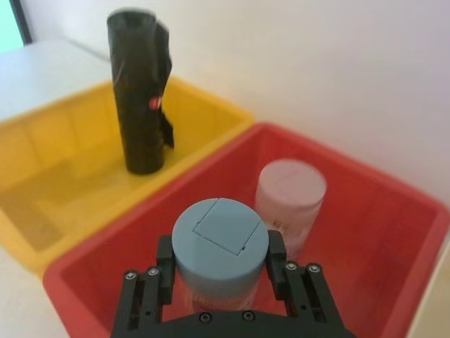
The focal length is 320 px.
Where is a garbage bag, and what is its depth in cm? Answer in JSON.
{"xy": [138, 105], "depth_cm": 29.6}
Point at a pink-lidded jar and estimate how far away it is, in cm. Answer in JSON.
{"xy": [290, 193], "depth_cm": 22.8}
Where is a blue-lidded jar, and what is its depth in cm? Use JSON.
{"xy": [218, 241], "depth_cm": 16.0}
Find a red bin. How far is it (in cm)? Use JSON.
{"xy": [370, 225], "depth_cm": 28.3}
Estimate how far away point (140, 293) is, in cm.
14.5
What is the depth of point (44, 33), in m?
0.722
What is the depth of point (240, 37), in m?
0.375
